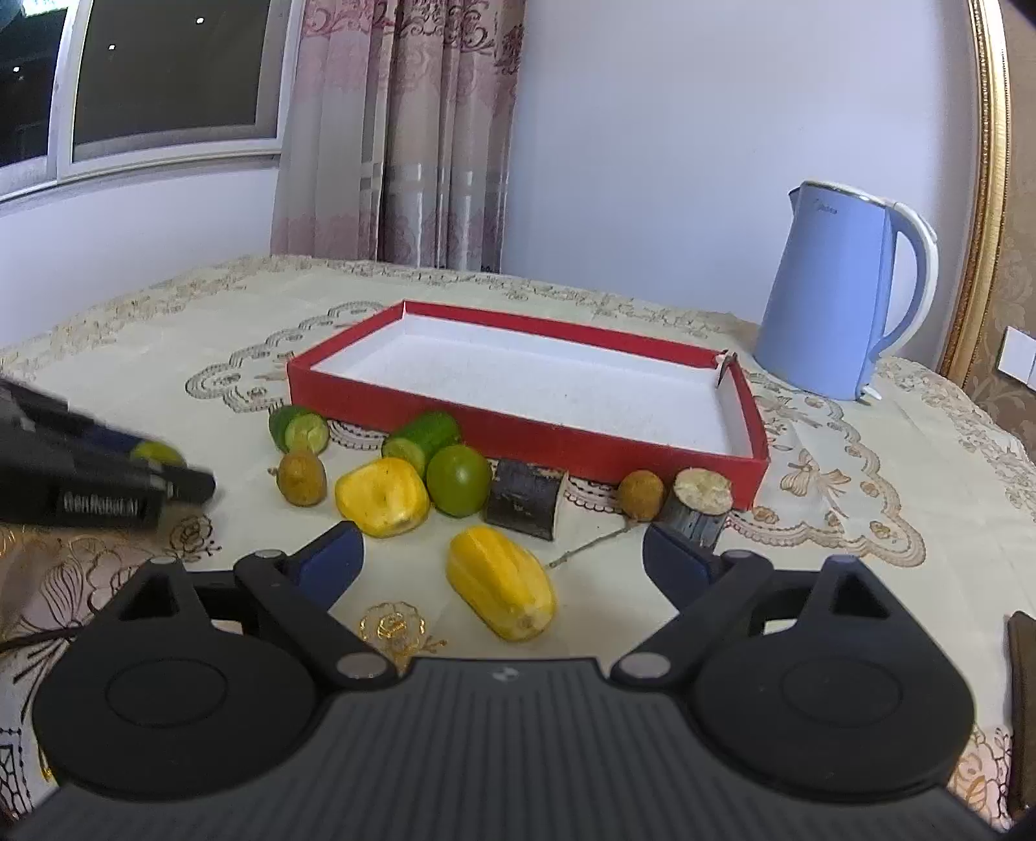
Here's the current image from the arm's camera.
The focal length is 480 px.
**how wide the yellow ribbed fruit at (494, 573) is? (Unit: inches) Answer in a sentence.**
The breadth of the yellow ribbed fruit at (494, 573) is about 1.3 in.

